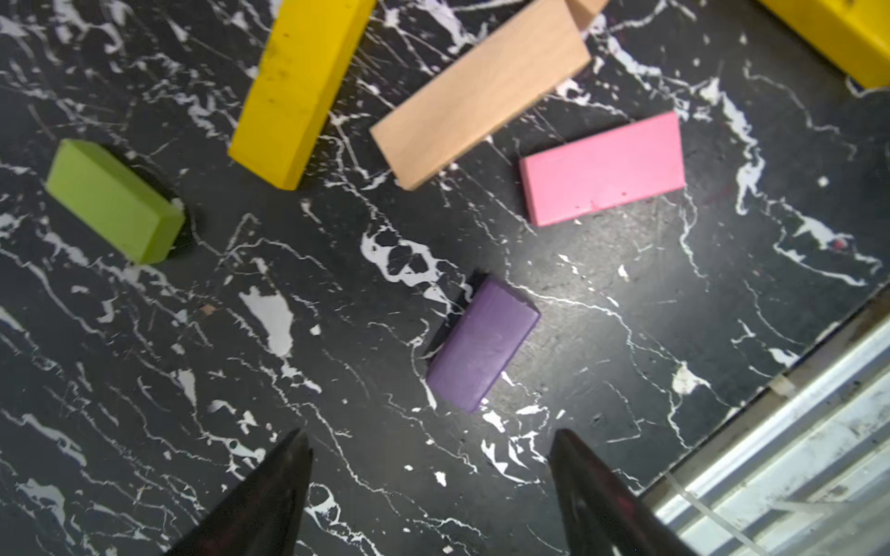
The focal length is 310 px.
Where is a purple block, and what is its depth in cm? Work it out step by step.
Pixel: (481, 344)
Edge pixels: (443, 397), (517, 292)
Size in pixels = sqrt((517 - 443)**2 + (397 - 292)**2) = 128 px
True size ~ 6.2 cm
Depth = focal length * true size / size in pixels = 310 * 6.2 / 128 = 15.0 cm
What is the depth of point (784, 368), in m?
0.152
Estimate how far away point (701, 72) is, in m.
0.130
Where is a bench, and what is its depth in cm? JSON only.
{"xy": [145, 384], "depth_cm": 19.8}
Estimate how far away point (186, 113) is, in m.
0.159
